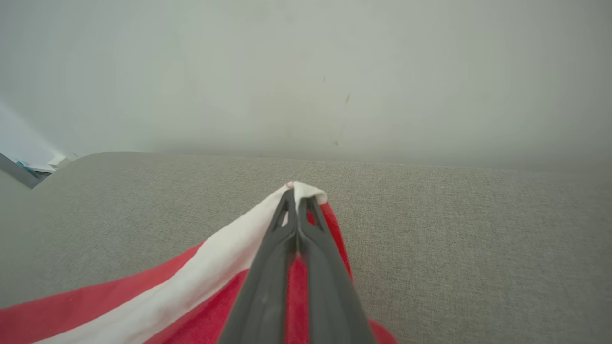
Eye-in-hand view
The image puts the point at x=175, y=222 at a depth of 26.2 centimetres.
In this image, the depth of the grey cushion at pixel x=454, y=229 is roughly 18.0 centimetres.
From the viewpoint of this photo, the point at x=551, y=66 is 25.4 centimetres away.
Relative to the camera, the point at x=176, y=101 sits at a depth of 46.5 centimetres.
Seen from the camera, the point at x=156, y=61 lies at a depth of 41.2 centimetres.
